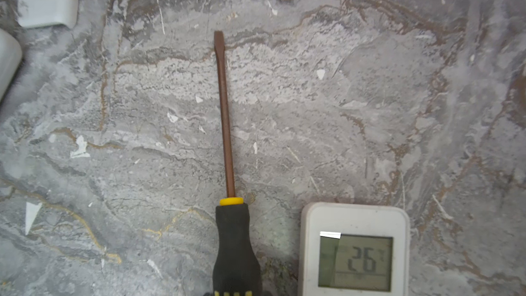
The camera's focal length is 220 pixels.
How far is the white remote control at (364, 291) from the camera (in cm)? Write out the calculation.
Actual size: about 5.7 cm
Edge pixels: (298, 289), (407, 293)
Apparent size = sqrt((407 - 298)^2 + (293 - 289)^2) = 109 px
Distance from the camera = focal length * actual size / apparent size = 220 * 5.7 / 109 = 11.5 cm
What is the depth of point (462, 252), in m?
0.13
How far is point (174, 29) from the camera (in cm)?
13.6
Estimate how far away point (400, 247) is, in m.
0.11
